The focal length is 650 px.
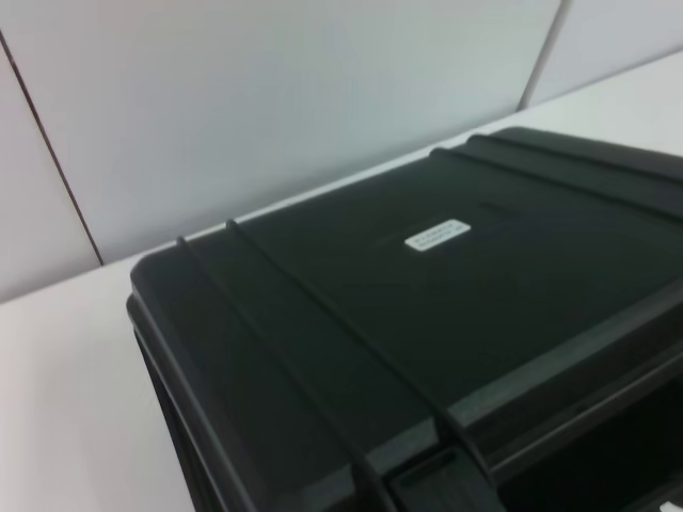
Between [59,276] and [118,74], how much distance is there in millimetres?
171

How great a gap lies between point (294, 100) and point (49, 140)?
0.532 ft

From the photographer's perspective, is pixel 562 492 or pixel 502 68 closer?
pixel 562 492

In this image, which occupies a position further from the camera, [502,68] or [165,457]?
[502,68]

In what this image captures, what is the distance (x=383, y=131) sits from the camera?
1.763ft

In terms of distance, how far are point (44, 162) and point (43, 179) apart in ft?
0.044

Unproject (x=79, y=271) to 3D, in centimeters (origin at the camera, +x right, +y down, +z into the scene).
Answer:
(-19.1, 0.5, 48.2)

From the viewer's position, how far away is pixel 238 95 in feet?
1.417

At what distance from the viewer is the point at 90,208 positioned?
439mm

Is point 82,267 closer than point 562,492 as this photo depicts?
No

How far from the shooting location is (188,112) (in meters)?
0.420

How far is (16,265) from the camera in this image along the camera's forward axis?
44.4 cm

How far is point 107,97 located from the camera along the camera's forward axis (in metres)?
0.384

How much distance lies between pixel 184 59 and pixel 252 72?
0.159ft

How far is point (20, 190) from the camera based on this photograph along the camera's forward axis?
401mm

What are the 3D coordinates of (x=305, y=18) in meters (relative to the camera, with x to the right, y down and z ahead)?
(-0.022, -0.156, 0.417)

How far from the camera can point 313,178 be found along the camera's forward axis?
534mm

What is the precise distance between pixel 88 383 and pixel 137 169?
0.142m

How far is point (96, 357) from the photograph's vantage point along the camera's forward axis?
1.412 ft

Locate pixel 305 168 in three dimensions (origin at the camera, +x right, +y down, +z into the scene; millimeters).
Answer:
(-28, -77, 520)

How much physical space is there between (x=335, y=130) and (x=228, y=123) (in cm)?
9.5
